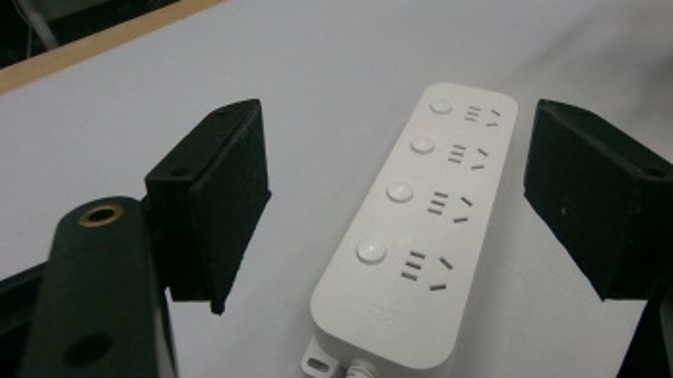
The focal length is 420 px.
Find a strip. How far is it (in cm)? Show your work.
Location: (419, 214)
Endpoints: (362, 204), (484, 239)
Apparent size = sqrt((484 - 362)^2 + (239 - 204)^2) = 127 px
True size ≈ 6.7 cm
Distance from the camera = focal length * true size / apparent size = 420 * 6.7 / 127 = 22.2 cm
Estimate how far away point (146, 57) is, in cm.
43.3
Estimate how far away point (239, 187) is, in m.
0.090
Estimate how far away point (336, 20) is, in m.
0.478
